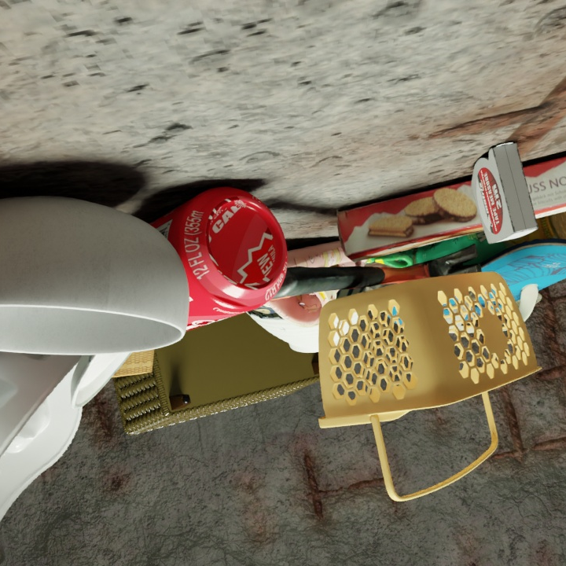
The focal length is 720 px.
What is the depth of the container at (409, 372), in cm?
60.4
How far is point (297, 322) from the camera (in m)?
0.903
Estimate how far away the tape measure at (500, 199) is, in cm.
50.2
